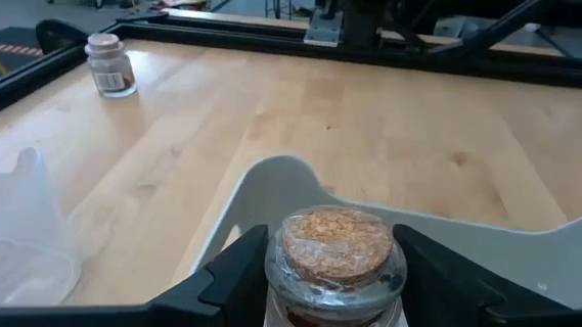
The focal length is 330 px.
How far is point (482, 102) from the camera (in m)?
0.413
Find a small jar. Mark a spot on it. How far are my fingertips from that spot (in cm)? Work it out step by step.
Where the fingertips would meet: at (329, 245), depth ~ 11.0 cm
Small jar: at (107, 60), depth ~ 34.9 cm
Ahead = object depth - fingertip depth = 34.9 - 11.0 = 23.9 cm
Right of the fingertips ~ -21.3 cm
Down from the fingertips ~ -15.3 cm
Distance = sqrt(ahead**2 + right**2 + down**2) = sqrt(23.9**2 + (-21.3)**2 + (-15.3)**2) = 35.5 cm
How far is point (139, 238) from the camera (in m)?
0.225
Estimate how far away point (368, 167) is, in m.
0.300
